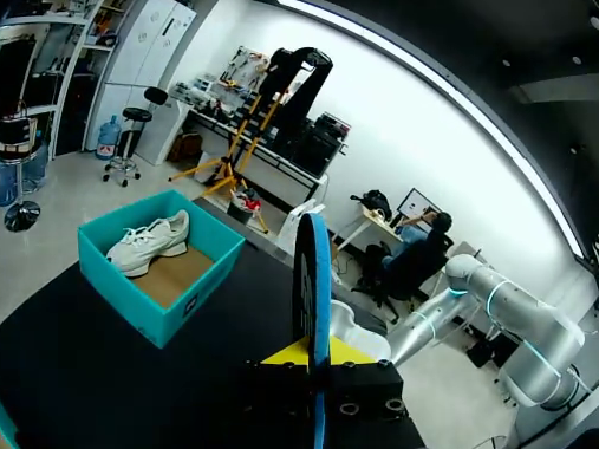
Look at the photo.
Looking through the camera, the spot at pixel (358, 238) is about 3.1m away.
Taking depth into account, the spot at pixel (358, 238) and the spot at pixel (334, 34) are 2.7m apart.
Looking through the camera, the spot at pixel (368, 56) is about 2.5m away.
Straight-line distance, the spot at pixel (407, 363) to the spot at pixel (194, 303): 2.2m.
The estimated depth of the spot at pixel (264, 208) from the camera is 3.1m.
